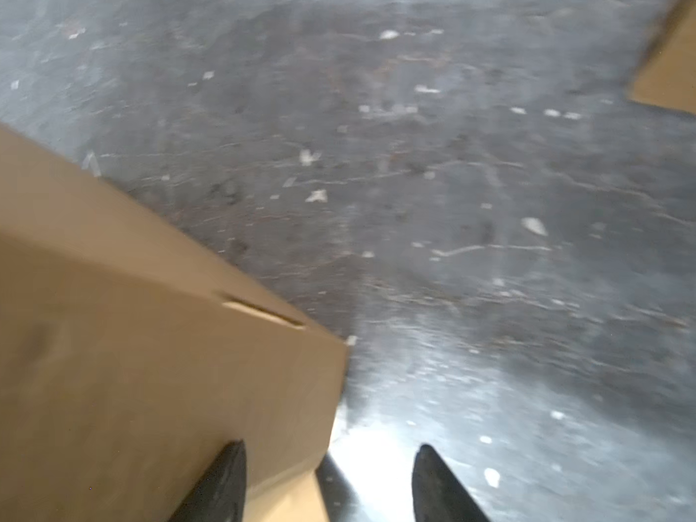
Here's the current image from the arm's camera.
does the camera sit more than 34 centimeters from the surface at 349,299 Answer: no
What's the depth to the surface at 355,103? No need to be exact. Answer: 19 centimeters
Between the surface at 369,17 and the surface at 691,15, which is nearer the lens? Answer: the surface at 691,15
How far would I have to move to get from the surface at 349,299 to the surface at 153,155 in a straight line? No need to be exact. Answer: 20 centimeters
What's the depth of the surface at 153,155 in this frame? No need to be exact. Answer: 26 centimeters
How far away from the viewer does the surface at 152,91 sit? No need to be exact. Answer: 27 centimeters
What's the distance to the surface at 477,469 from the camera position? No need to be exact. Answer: 15 centimeters
